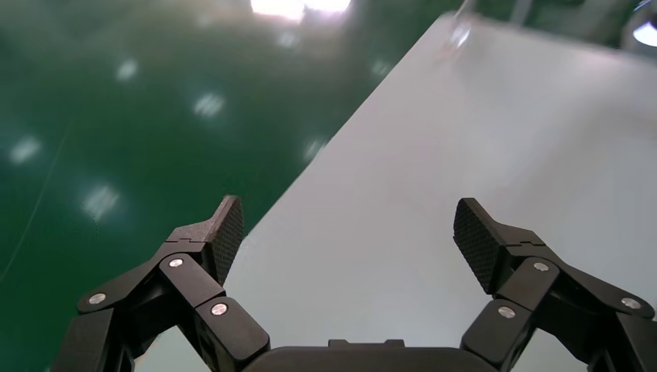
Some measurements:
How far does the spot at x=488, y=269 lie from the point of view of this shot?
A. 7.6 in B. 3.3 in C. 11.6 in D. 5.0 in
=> D
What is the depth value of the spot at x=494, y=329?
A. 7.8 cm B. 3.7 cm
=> A
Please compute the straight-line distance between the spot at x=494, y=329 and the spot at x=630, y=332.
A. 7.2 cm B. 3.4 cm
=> B
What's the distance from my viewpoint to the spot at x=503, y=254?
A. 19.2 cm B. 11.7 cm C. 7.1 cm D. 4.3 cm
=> B
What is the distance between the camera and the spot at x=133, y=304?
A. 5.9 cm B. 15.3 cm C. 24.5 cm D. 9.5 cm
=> D
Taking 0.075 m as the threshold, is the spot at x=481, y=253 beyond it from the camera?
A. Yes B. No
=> A
